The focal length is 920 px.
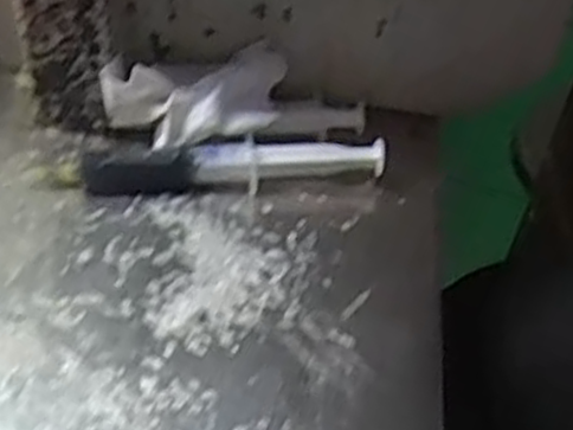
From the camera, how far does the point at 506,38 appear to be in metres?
0.433

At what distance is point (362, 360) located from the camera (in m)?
0.354

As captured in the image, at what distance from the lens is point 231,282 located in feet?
1.232

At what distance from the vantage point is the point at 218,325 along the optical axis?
36.1cm

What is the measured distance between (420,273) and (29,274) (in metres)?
0.165

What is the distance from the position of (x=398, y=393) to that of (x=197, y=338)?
3.13 inches

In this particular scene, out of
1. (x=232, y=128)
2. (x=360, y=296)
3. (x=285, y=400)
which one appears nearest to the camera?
(x=285, y=400)

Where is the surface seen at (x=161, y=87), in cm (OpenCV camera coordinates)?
(-5.6, -5.8, 41.0)

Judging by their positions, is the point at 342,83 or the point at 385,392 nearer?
the point at 385,392

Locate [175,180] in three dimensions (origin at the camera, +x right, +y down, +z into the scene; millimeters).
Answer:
(-49, -15, 405)

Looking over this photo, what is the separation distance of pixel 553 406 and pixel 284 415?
0.171 meters

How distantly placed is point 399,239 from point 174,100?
0.388ft

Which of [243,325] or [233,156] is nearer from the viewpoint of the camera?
[243,325]

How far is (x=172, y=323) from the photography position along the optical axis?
0.358 meters

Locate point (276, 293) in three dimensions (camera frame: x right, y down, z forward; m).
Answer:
(-0.004, 0.032, 0.374)

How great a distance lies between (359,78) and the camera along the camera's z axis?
44.9 cm

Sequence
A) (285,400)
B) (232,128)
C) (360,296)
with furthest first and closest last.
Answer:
(232,128), (360,296), (285,400)

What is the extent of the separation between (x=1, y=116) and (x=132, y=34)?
0.246 ft

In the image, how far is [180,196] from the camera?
0.409 metres

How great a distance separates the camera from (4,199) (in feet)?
1.310

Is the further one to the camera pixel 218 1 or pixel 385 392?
pixel 218 1

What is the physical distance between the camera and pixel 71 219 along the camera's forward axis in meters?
0.394

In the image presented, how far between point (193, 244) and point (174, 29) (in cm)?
11.4
